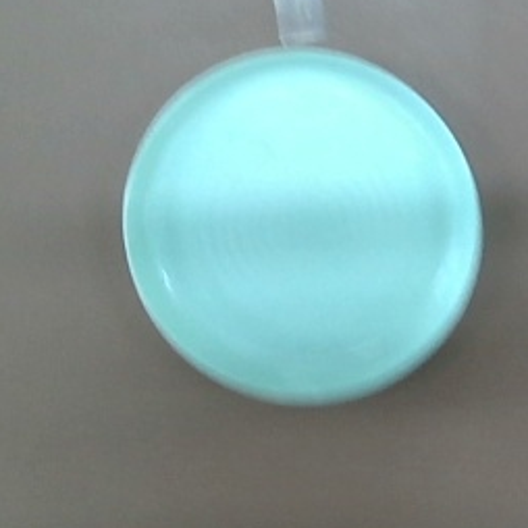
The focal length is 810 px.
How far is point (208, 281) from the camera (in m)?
0.438
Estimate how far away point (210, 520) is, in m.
0.468
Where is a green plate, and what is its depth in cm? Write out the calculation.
Pixel: (304, 217)
Edges: (172, 97), (429, 354)
Span in the image = sqrt((429 - 172)^2 + (354 - 97)^2) = 363 px
Physical span: about 19.2 cm
Depth = focal length * physical span / span in the image = 810 * 19.2 / 363 = 42.8 cm
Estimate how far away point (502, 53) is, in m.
0.415
